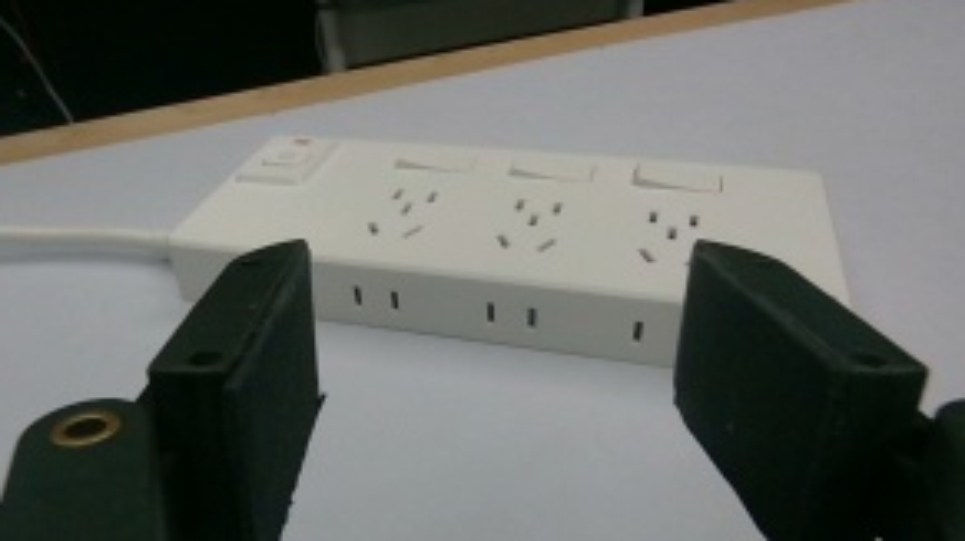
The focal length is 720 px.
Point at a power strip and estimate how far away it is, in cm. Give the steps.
Pixel: (509, 247)
Opposite edges: (181, 225), (839, 276)
Size in pixels = sqrt((839 - 181)^2 + (276 - 225)^2) = 660 px
Physical size: about 21.0 cm
Distance from the camera = focal length * physical size / size in pixels = 720 * 21.0 / 660 = 22.9 cm
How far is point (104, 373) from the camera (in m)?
0.227
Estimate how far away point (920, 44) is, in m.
0.420
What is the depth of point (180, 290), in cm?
25.6
